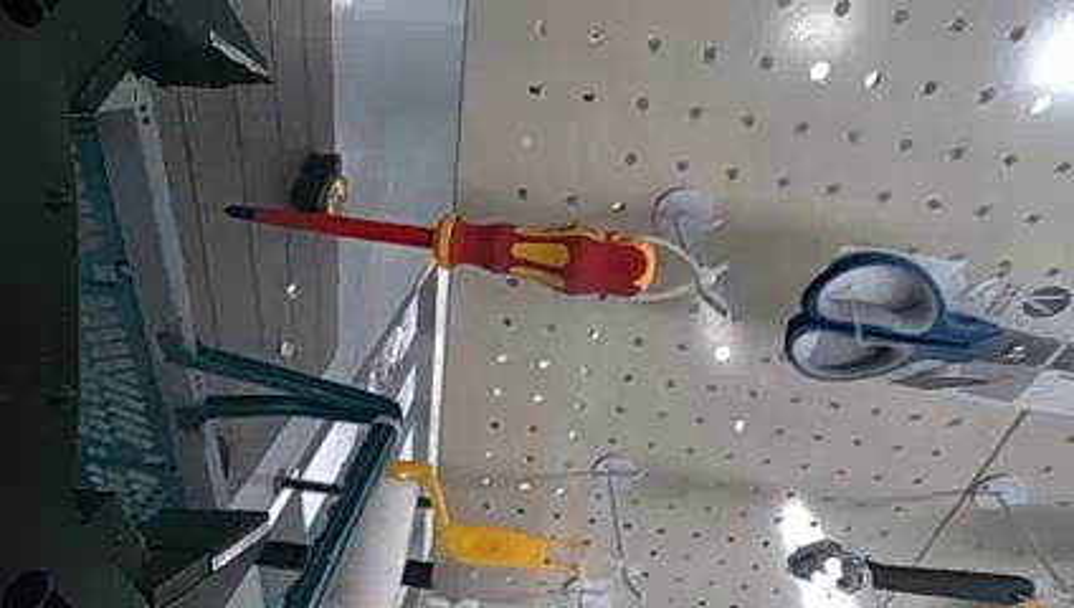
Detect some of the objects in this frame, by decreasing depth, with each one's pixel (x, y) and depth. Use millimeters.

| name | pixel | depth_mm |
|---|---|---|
| black and yellow object | [320, 186] | 709 |
| white pegboard hook | [611, 467] | 416 |
| white pegboard hook | [1004, 492] | 405 |
| yellow plastic tool | [477, 545] | 343 |
| white pegboard hook | [685, 216] | 320 |
| white pegboard hook | [847, 295] | 255 |
| blue-handled scissors | [872, 312] | 254 |
| red and yellow screwdriver | [573, 259] | 246 |

